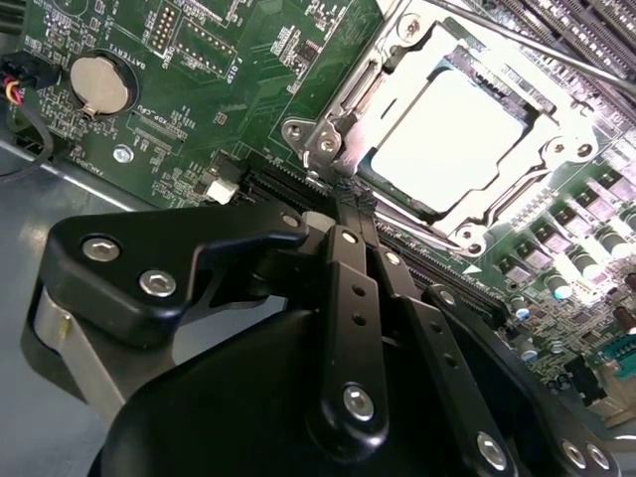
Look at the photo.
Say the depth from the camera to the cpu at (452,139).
Close to 0.139 metres.
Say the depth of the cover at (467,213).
Close to 0.158 metres.
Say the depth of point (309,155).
Close to 0.149 metres.
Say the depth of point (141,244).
Close to 0.079 metres.
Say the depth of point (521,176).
Close to 0.149 metres.
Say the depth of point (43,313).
Close to 0.075 metres.
